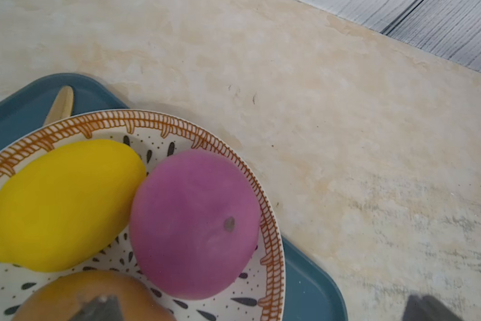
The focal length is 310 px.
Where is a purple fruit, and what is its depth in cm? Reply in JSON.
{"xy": [196, 212], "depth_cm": 16.8}
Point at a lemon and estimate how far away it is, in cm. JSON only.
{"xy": [62, 206], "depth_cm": 17.1}
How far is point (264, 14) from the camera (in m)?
0.398
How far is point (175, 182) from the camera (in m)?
0.175
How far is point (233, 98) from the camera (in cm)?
31.5
